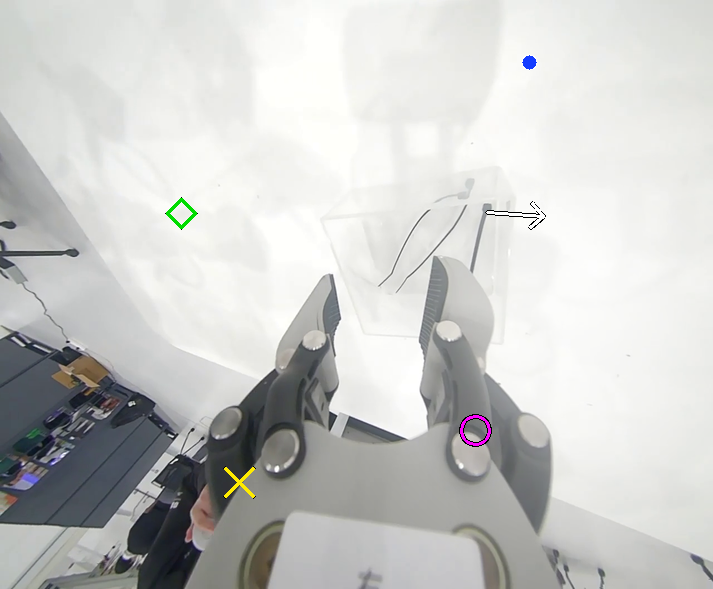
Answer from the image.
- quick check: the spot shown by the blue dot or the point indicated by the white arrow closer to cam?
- The spot shown by the blue dot.
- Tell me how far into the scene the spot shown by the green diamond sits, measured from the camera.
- 8.7 inches.
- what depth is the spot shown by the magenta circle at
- 2.4 inches.
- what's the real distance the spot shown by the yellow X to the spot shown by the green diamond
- 9.3 inches.
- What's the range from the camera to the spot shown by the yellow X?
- 2.4 inches.
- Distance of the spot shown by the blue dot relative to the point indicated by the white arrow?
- 2.9 inches.
